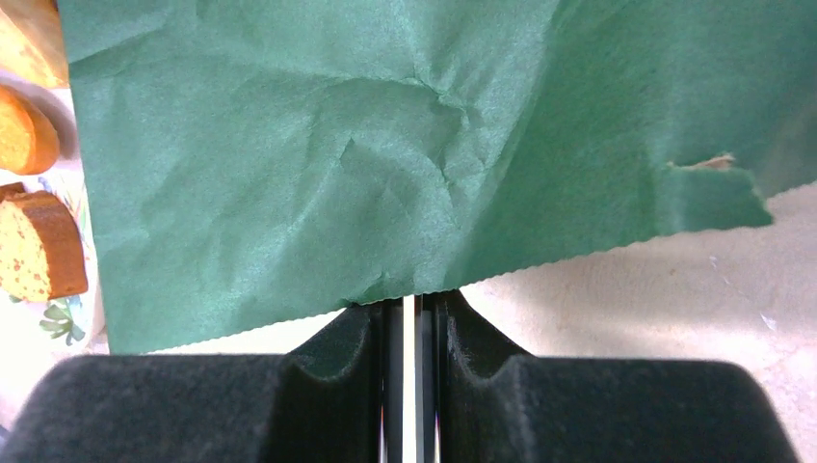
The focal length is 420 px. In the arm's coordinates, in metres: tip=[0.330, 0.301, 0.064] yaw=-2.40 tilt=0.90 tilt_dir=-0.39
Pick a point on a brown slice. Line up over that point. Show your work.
Brown slice: pixel (40, 243)
Going straight down, the gripper lands at: (462, 261)
Error right in the picture: about -0.323 m
Error up in the picture: about -0.006 m, after correcting for the viewing angle (in raw pixels, the point is above the landing spot)
Picture right, in the arm's axes = (cos(yaw), sin(yaw)) = (cos(-2.40), sin(-2.40)) = (-0.737, -0.675)
Picture up, in the arm's axes = (-sin(yaw), cos(yaw)) = (0.675, -0.737)
Move = error right * picture right + error up * picture up = -0.323 * (-0.737, -0.675) + (-0.006) * (0.675, -0.737) = (0.234, 0.222) m
New position = tip + move = (0.330, 0.301) + (0.234, 0.222) = (0.564, 0.523) m
Length of the move = sqrt(0.234^2 + 0.222^2) = 0.323 m
Lined up before the move (within 0.02 m)? 0.323 >= 0.02, so no
